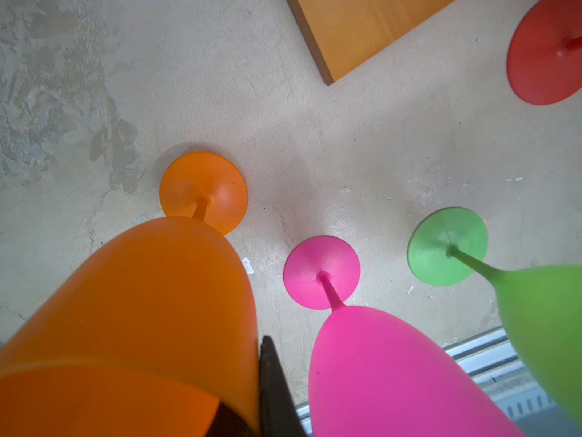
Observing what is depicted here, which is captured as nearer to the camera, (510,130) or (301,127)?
(301,127)

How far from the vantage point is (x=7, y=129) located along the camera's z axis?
17.1 centimetres

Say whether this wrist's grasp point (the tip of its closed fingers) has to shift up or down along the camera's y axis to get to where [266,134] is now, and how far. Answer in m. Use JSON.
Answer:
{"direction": "up", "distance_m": 0.115}

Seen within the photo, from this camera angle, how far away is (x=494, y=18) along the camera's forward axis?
0.683 ft

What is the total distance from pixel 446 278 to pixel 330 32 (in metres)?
0.238

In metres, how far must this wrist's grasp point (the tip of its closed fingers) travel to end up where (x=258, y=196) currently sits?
0.142

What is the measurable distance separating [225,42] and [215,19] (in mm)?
16

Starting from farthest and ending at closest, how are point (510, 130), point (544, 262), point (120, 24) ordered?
point (544, 262) > point (510, 130) > point (120, 24)

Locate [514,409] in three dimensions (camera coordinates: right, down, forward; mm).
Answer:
(253, 205, 326)

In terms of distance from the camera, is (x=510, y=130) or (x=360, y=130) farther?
(x=510, y=130)

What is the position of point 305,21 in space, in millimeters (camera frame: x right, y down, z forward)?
(9, -128, 170)

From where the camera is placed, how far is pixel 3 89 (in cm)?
16.3

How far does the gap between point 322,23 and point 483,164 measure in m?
0.183

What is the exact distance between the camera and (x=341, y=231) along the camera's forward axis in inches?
9.52

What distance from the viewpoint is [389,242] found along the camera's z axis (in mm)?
253

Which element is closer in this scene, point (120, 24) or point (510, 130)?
point (120, 24)

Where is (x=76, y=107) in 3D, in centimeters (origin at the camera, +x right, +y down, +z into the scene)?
(-17.5, -8.5, 17.5)

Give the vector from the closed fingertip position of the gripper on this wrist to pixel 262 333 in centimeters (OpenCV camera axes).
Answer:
(-1.9, 6.7, 16.8)

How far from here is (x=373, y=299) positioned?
26.9 centimetres

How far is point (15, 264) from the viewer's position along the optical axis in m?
0.204

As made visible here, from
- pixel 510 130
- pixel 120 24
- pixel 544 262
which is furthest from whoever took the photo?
pixel 544 262

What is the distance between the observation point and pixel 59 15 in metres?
0.157

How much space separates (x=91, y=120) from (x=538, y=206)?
405 mm

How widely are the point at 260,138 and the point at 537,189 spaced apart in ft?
0.845

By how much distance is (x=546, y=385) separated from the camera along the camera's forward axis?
0.483 ft

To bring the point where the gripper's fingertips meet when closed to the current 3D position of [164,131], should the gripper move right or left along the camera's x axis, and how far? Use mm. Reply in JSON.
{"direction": "left", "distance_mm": 93}

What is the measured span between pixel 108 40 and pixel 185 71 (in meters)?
0.061
